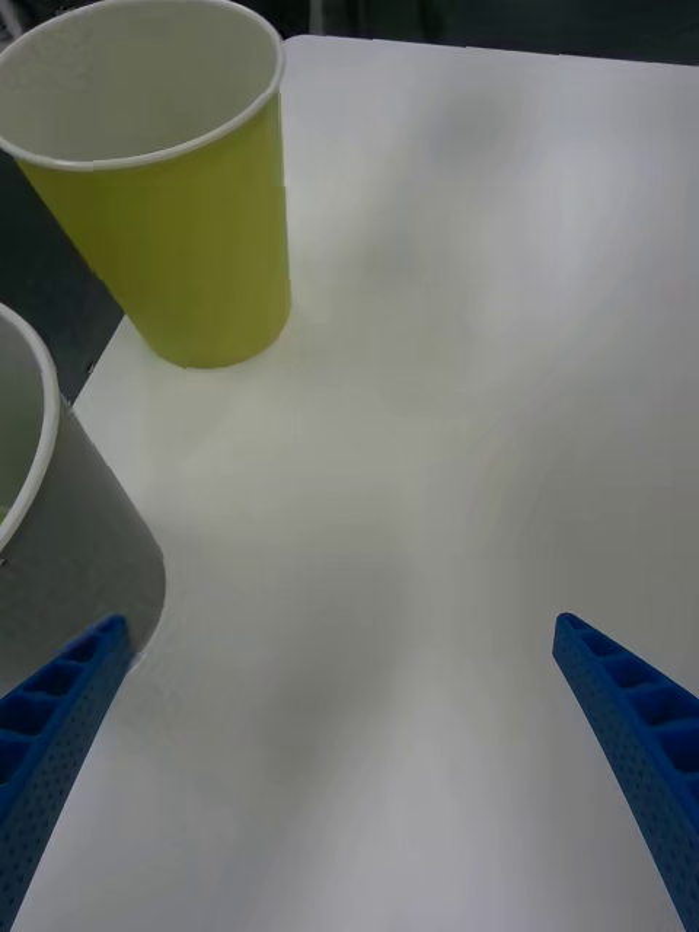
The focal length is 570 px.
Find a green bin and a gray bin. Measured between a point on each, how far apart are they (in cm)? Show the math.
Green bin: pixel (204, 232), depth ≈ 40.4 cm
Gray bin: pixel (73, 568), depth ≈ 29.2 cm
Offset across the image ≈ 22.2 cm
Depth offset = 40.4 - 29.2 = 11.2 cm
Total distance = sqrt(offset across the image^2 + depth offset^2) = sqrt(22.2^2 + 11.2^2) = 24.9 cm
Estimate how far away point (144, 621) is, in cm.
41.1
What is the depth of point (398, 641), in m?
0.421
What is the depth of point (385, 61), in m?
0.793
